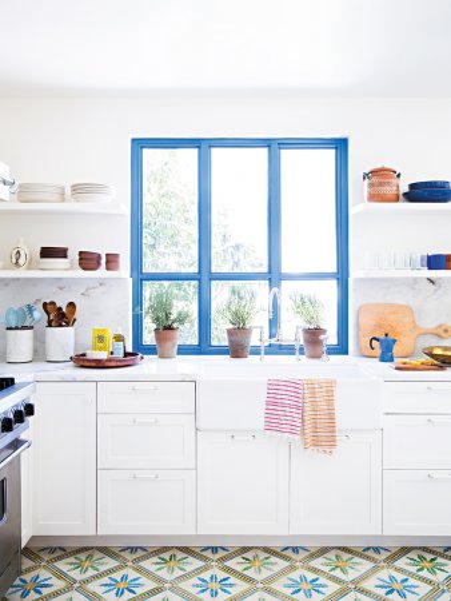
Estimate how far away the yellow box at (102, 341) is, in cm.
335.5
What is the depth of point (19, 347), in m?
3.37
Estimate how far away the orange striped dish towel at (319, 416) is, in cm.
287.1
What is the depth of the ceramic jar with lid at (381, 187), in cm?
346.1
